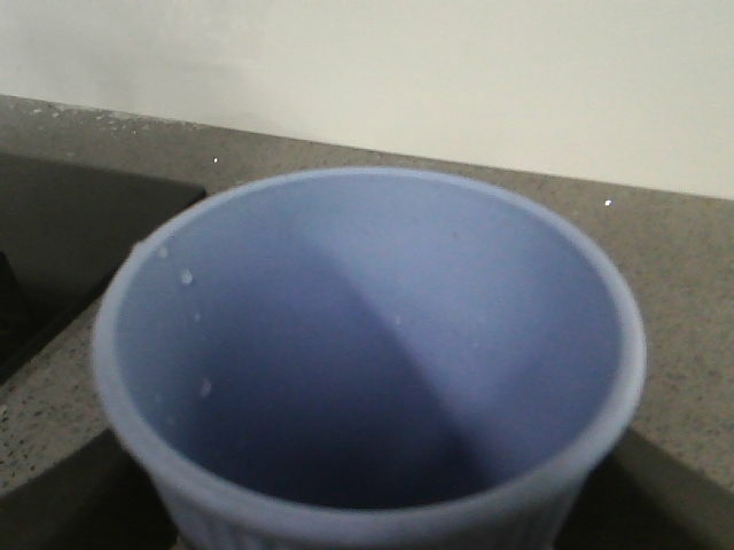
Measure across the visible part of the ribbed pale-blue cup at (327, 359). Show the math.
Real size ≈ 7.8 cm
Edge pixels: (92, 359), (646, 359)
Apparent size = 646 − 92 = 554 px
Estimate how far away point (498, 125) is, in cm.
39.1
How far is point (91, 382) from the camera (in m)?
0.236
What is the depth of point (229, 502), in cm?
6.1
